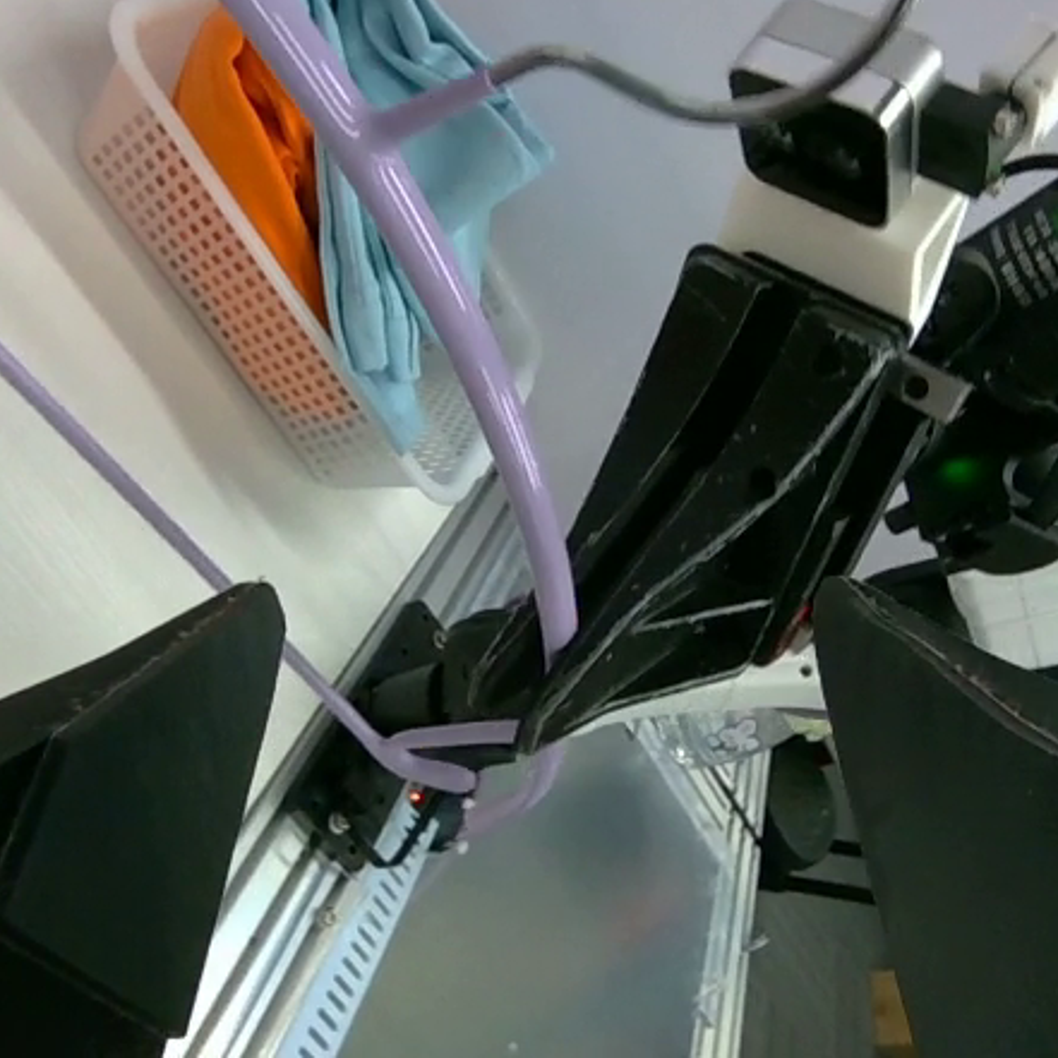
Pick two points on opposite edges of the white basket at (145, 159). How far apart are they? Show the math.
Physical span ≈ 31.1 cm
Edge pixels: (110, 21), (412, 485)
Apparent span = sqrt((412 - 110)^2 + (485 - 21)^2) = 554 px
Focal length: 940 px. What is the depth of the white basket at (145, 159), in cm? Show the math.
Depth = focal length * physical span / apparent span = 940 * 31.1 / 554 = 52.8 cm
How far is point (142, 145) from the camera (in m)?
0.529
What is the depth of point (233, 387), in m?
0.622
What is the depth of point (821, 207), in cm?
23.1
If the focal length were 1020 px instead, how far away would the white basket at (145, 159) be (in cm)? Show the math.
Depth = focal length * physical span / apparent span = 1020 * 31.1 / 554 = 57.3 cm
